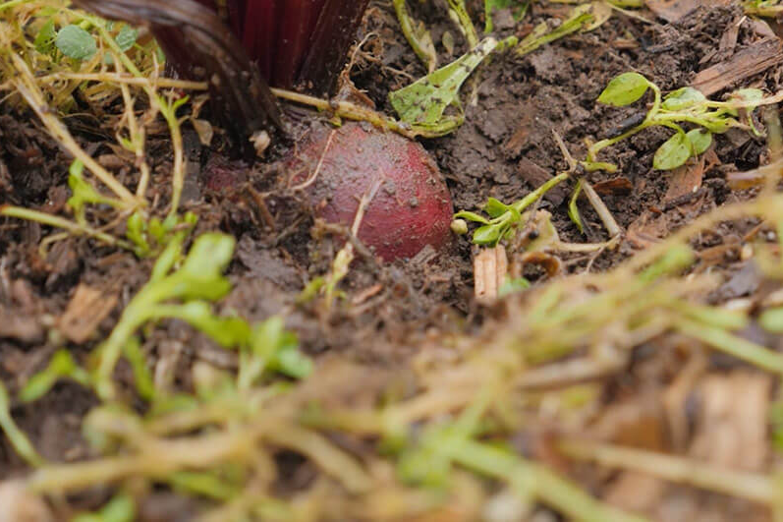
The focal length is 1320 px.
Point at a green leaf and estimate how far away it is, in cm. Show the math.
Pixel: (439, 92)
Endpoints: (405, 122), (494, 39)
Size in pixels = √((494 − 405)² + (122 − 39)²) = 122 px
Actual size ≈ 4.2 cm
Depth = focal length × actual size / size in pixels = 1320 × 4.2 / 122 = 45.4 cm
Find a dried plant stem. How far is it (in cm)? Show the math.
Pixel: (279, 93)
Endpoints: (45, 76), (423, 133)
Size in pixels = √((423 − 45)² + (133 − 76)²) = 382 px
Actual size ≈ 12.0 cm
Depth = focal length × actual size / size in pixels = 1320 × 12.0 / 382 = 41.5 cm
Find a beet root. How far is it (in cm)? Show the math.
Pixel: (375, 185)
Endpoints: (298, 142), (452, 235)
Size in pixels = √((452 − 298)² + (235 − 142)²) = 180 px
Actual size ≈ 5.6 cm
Depth = focal length × actual size / size in pixels = 1320 × 5.6 / 180 = 41.1 cm
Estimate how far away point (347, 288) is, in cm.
38.4
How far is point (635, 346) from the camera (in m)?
0.321
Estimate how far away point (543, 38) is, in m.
0.475
